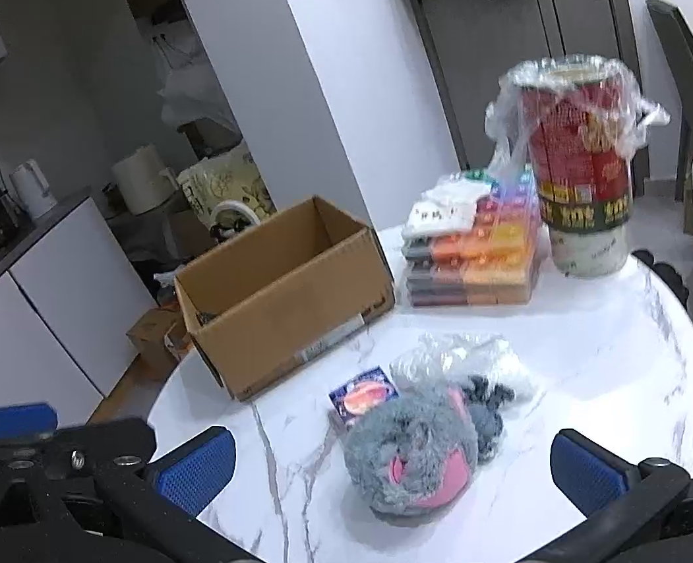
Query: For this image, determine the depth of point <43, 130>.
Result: 196 cm
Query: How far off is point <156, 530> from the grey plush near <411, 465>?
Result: 24 cm
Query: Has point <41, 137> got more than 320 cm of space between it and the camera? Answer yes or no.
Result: No
